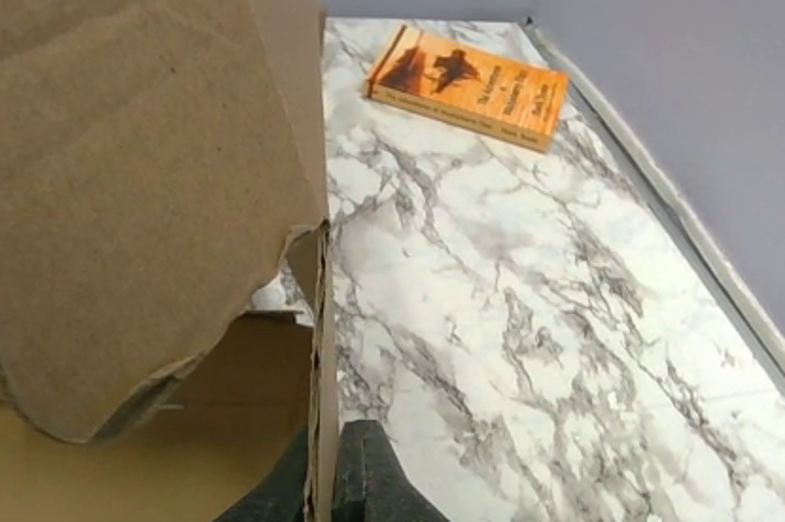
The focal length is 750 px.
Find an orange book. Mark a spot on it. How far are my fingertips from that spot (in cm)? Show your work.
Where the fingertips would meet: at (340, 431), depth ≈ 14.9 cm
Orange book: at (432, 76), depth ≈ 68.5 cm
Ahead = object depth - fingertip depth = 68.5 - 14.9 = 53.6 cm
Right of the fingertips ≈ 6.0 cm
Down from the fingertips ≈ -26.1 cm
Distance = √(ahead² + right² + down²) = √(53.6² + 6.0² + (-26.1)²) = 59.9 cm
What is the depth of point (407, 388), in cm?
46.9
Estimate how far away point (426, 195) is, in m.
0.60
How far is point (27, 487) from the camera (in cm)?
37.0
